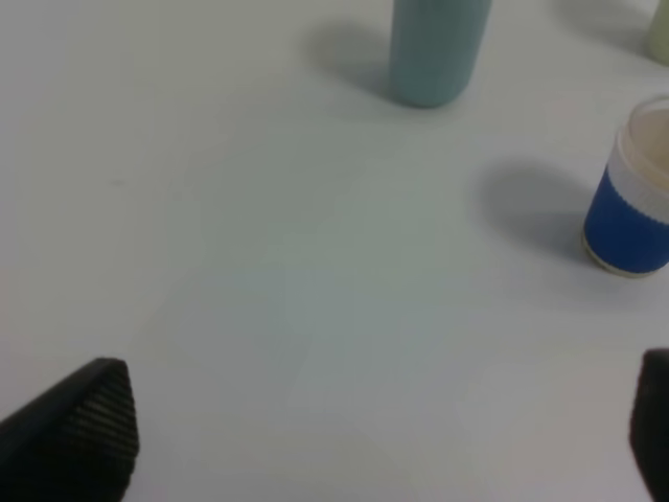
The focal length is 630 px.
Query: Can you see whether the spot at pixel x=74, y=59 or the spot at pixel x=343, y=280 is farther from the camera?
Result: The spot at pixel x=74, y=59.
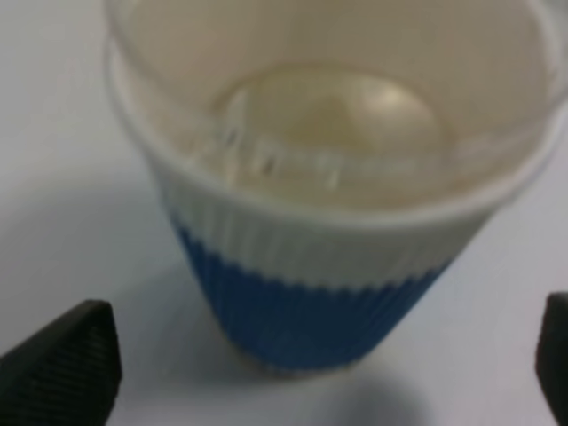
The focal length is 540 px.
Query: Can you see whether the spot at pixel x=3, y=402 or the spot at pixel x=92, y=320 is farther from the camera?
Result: The spot at pixel x=92, y=320.
